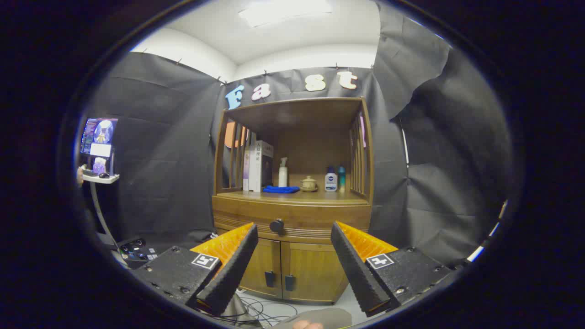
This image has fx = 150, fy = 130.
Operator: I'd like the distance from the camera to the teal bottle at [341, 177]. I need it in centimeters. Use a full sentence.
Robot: From the lens, the teal bottle at [341, 177] is about 73.2 centimetres away.
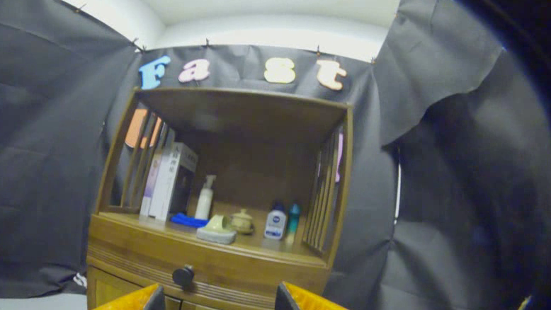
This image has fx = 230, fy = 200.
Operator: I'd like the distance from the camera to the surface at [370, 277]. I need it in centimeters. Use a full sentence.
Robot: From the lens, the surface at [370, 277] is about 85.3 centimetres away.
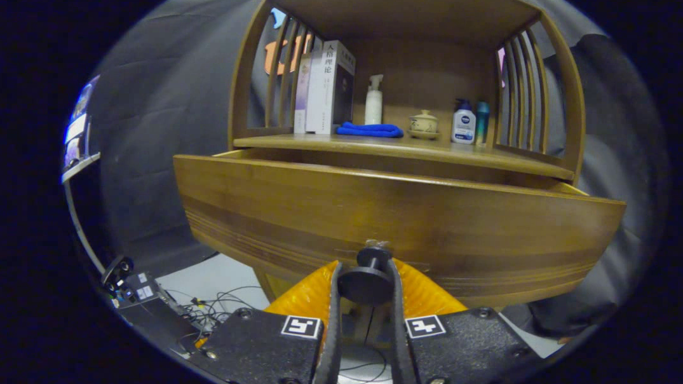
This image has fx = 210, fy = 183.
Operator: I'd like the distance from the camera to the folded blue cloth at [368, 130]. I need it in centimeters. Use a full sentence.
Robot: From the lens, the folded blue cloth at [368, 130] is about 42.3 centimetres away.
